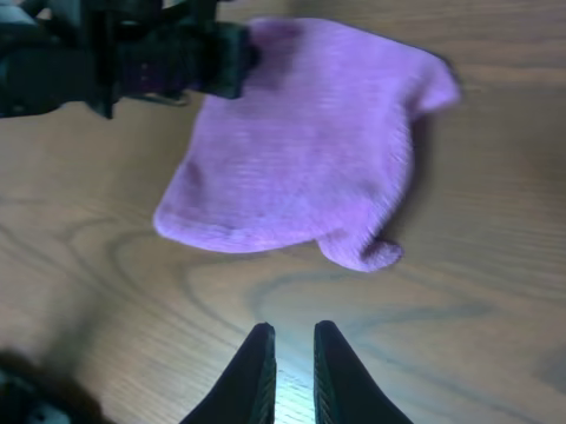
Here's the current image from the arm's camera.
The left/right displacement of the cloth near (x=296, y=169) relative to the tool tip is 0.5cm to the right.
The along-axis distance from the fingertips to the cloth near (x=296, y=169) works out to 28.2cm.
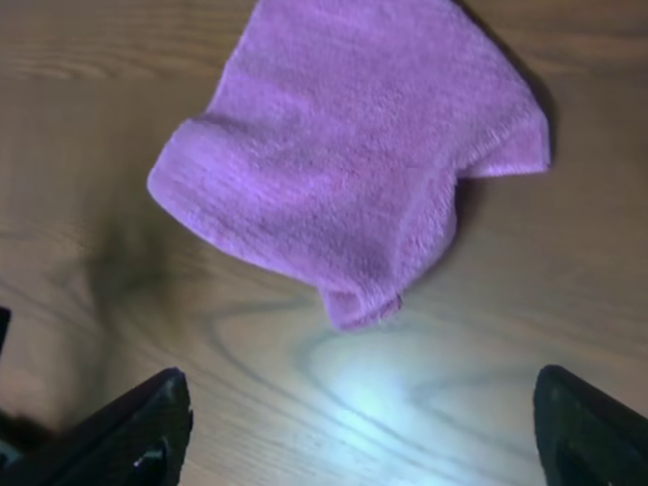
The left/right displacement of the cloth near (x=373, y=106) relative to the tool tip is 1.2cm to the right.
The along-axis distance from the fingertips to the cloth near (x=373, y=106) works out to 26.9cm.
